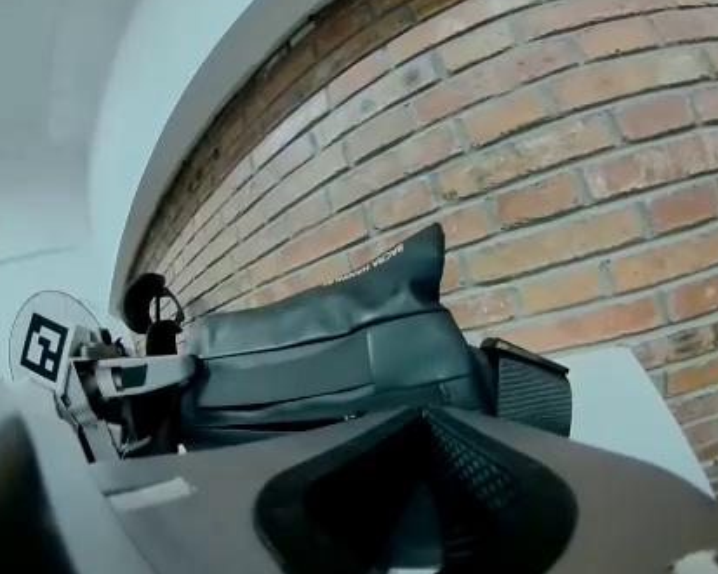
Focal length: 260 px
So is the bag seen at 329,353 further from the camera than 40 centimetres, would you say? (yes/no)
No.
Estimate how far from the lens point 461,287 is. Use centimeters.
34.6
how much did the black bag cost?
Can't tell the bag's price from the photo.
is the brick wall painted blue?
No, it's bare brick.
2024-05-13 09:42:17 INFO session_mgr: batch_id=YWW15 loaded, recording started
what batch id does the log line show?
The batch id in the log is YWW15.
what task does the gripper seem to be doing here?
It looks like it's handling or reaching for a black leather-look bag by a brick wall.
